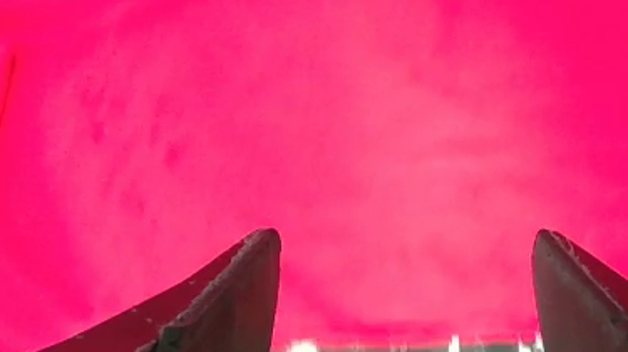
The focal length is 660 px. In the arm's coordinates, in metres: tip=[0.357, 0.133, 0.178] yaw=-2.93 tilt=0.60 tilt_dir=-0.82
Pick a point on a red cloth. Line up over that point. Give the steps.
Red cloth: at (407, 9)
Spot straight below the gripper: (532, 76)
Error right in the picture ≈ -0.058 m
Error up in the picture ≈ 0.028 m
Picture right, in the arm's axes = (cos(yaw), sin(yaw)) = (cos(-2.93), sin(-2.93)) = (-0.978, -0.210)
Picture up, in the arm's axes = (-sin(yaw), cos(yaw)) = (0.210, -0.978)
Move = error right × picture right + error up × picture up = -0.058 × (-0.978, -0.210) + 0.028 × (0.210, -0.978) = (0.063, -0.015) m
Target = tip + move = (0.357, 0.133) + (0.063, -0.015) = (0.420, 0.118) m
Distance to move = √(0.063² + (-0.015)²) = 0.065 m
Already lined up (within 0.02 m)? 0.065 ≥ 0.02, so no
